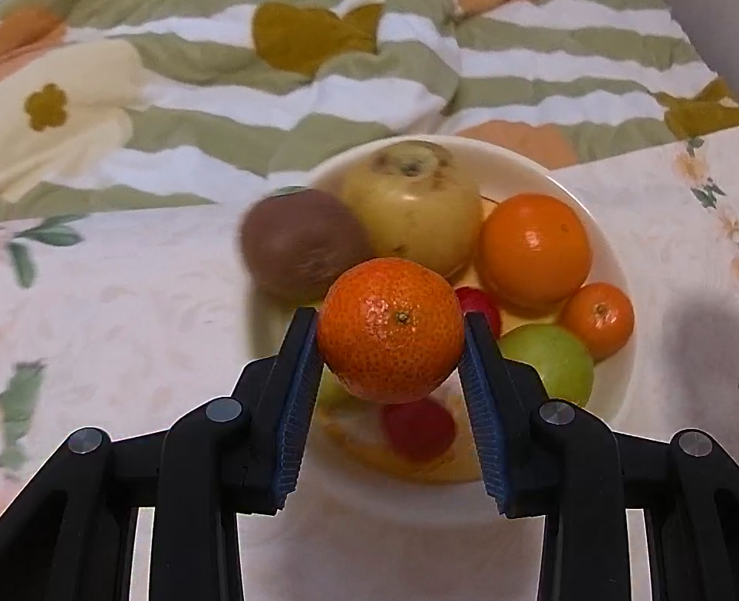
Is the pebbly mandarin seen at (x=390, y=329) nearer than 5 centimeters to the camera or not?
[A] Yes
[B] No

B

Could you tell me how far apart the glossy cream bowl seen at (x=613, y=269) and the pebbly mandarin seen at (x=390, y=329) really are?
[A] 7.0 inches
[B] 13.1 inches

A

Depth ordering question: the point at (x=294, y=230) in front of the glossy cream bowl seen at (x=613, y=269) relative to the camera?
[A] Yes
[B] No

A

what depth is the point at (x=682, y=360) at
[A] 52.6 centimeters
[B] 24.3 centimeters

B

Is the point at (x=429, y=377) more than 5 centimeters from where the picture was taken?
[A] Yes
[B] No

A

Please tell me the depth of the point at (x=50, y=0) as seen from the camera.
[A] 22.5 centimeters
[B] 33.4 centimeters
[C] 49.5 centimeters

C

